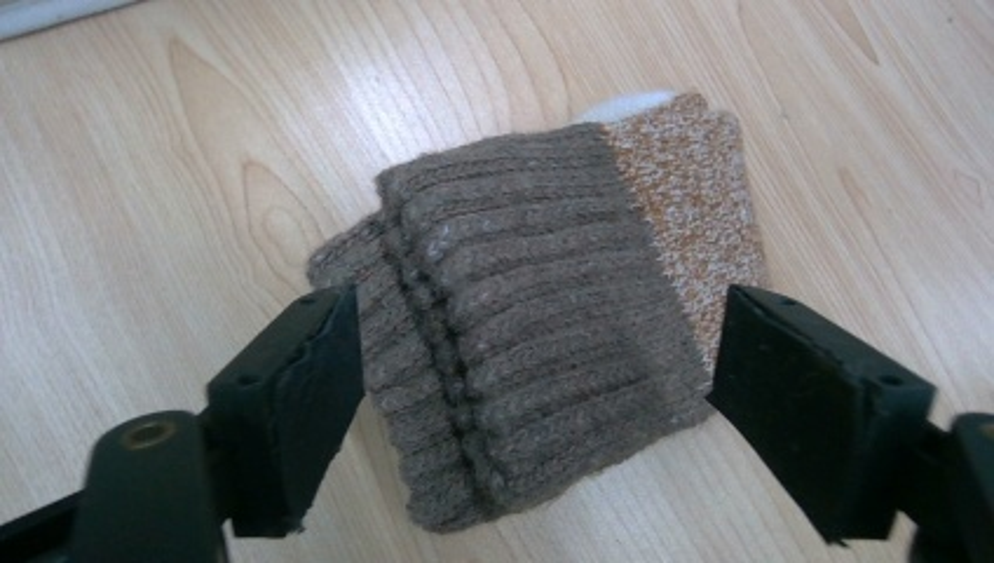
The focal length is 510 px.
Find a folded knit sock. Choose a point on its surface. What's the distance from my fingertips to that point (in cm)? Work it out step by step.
Where the fingertips would meet: pixel (536, 320), depth ≈ 11.2 cm
Folded knit sock: pixel (540, 292), depth ≈ 11.8 cm
Ahead = object depth − fingertip depth = 11.8 − 11.2 = 0.6 cm
Right of the fingertips ≈ 0.2 cm
Down from the fingertips ≈ -0.6 cm
Total distance = √(ahead² + right² + down²) = √(0.6² + 0.2² + (-0.6)²) = 0.9 cm
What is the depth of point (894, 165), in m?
0.233
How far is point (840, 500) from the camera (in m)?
0.068
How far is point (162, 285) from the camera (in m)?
0.175
